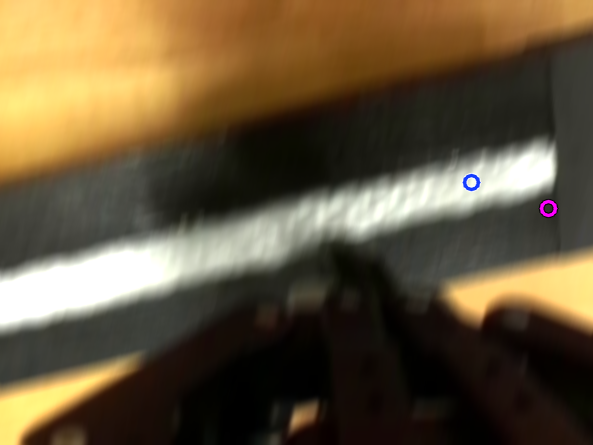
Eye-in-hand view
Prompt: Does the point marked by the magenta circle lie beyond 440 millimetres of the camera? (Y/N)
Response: N

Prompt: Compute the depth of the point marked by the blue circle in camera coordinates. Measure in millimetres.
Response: 186 millimetres

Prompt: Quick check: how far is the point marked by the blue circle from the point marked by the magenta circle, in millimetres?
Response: 27 millimetres

